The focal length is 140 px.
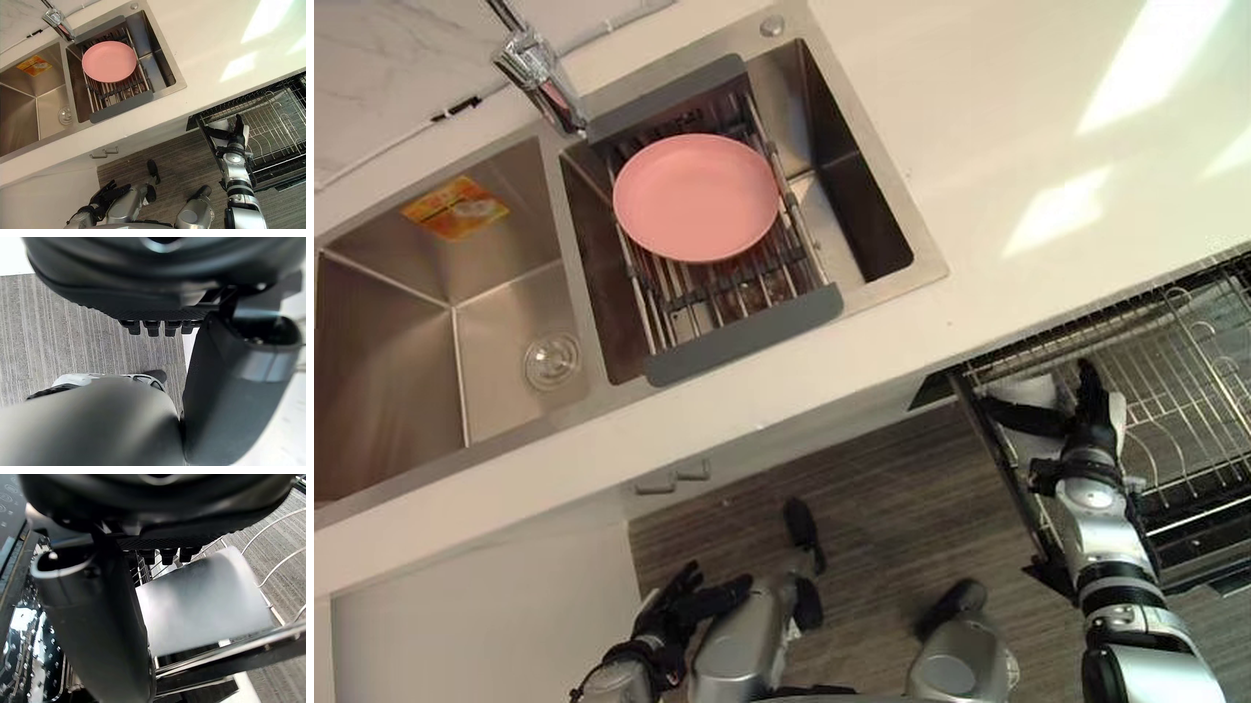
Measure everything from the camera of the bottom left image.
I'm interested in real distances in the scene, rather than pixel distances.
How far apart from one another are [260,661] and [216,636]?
60 mm

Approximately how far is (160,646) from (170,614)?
0.090 feet

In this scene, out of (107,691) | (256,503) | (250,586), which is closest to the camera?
(256,503)

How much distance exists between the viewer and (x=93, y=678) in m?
0.066

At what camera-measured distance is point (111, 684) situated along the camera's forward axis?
7.2cm

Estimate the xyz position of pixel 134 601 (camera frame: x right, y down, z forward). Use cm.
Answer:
(-1.0, 0.5, 6.7)

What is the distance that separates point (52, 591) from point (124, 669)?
0.156ft

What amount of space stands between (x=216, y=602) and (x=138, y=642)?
73 mm

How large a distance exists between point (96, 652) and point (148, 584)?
85 millimetres

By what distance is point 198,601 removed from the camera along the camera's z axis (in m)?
0.116

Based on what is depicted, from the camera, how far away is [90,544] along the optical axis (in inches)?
1.83

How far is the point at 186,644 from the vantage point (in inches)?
4.52

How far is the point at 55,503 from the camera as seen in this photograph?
0.043m

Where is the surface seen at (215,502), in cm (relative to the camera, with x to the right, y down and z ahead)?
(2.0, -2.9, 4.7)

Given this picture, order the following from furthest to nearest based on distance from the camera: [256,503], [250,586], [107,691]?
[250,586]
[107,691]
[256,503]

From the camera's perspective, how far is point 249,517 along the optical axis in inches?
2.02

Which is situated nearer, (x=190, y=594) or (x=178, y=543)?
(x=178, y=543)

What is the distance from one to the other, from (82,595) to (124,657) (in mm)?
34

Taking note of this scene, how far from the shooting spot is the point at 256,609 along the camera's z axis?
0.107m

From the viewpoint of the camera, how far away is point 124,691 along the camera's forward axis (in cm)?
7.8

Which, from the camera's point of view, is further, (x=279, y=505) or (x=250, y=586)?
(x=250, y=586)

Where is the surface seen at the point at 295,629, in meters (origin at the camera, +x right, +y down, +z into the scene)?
(0.117, 0.033, 0.118)
